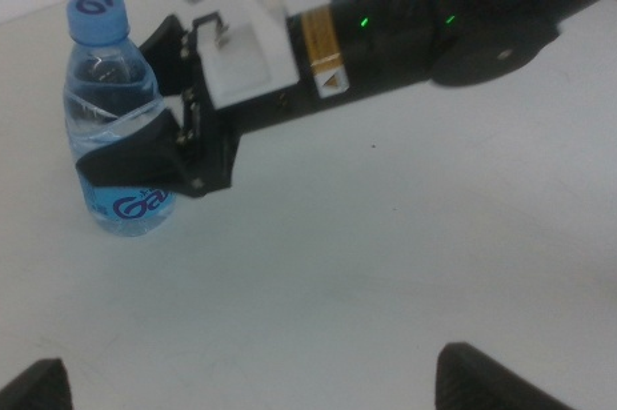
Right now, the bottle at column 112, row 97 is 256 mm from the gripper tips.
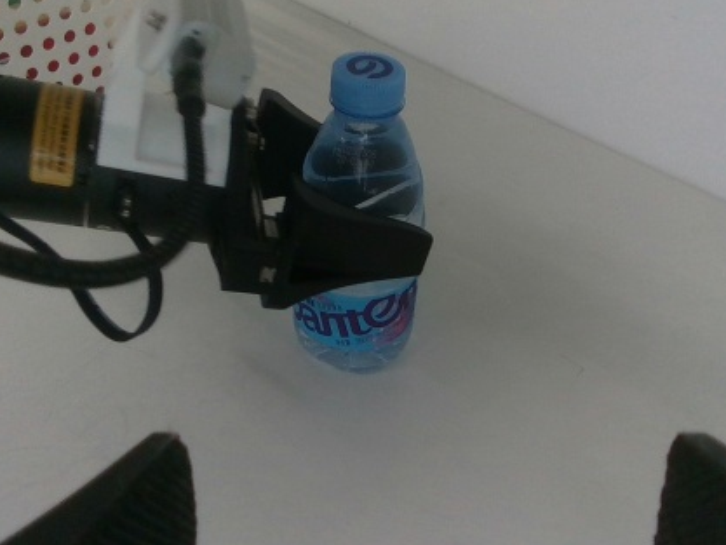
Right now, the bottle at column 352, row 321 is 262 mm from the gripper tips.
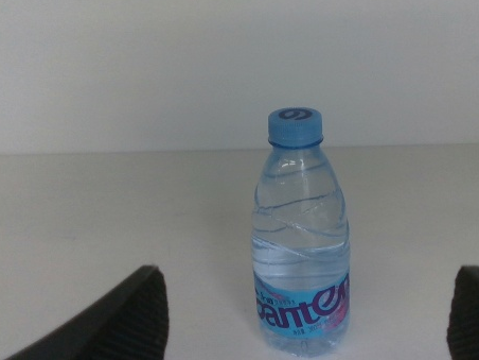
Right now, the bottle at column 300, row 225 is 153 mm from the gripper tips.
